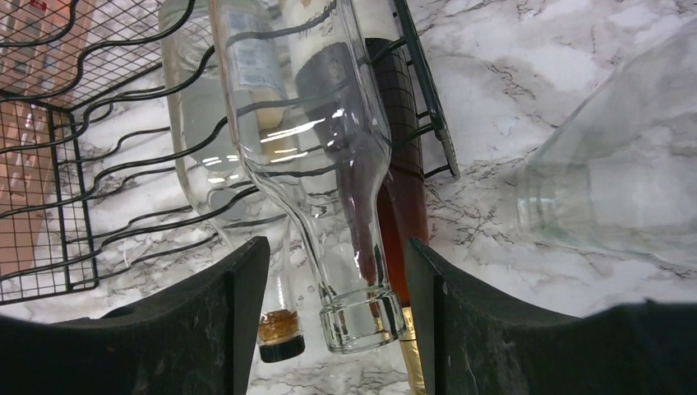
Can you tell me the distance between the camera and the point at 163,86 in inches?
13.65

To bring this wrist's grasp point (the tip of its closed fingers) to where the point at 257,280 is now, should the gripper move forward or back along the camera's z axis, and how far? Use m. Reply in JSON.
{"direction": "back", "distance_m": 0.027}

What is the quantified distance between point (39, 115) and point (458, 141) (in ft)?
1.362

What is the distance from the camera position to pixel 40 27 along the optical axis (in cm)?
35.1

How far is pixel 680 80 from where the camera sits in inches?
8.95

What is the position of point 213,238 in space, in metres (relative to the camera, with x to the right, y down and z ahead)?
(-0.124, 0.035, 0.321)

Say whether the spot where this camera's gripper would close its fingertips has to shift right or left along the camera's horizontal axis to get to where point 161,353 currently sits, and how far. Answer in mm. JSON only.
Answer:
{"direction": "left", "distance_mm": 27}

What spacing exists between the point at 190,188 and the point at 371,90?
5.58 inches

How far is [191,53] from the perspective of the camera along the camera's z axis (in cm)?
22.5

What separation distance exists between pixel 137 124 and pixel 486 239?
345 millimetres

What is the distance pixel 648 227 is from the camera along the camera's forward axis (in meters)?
0.226

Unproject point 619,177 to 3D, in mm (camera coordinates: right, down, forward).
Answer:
(178, -15, 233)

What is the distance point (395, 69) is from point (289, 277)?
0.181 metres

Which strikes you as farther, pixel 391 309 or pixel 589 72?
pixel 589 72

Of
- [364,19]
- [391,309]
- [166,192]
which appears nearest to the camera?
[391,309]

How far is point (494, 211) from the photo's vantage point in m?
0.254

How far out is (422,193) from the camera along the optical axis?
0.222 m

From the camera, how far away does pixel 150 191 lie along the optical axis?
34.6 cm

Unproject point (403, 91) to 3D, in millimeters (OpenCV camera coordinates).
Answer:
(32, -66, 219)

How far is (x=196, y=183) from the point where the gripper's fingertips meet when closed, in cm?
12.6

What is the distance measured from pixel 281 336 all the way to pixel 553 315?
0.591 feet

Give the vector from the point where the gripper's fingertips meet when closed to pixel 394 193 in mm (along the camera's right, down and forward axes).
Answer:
(31, -22, 65)

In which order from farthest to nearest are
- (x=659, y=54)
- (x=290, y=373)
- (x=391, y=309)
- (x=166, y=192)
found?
(x=166, y=192) > (x=290, y=373) > (x=659, y=54) > (x=391, y=309)

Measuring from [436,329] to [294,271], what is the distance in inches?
8.52

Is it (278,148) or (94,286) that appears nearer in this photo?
(278,148)

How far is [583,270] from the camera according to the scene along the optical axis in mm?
235

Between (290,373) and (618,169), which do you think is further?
(290,373)
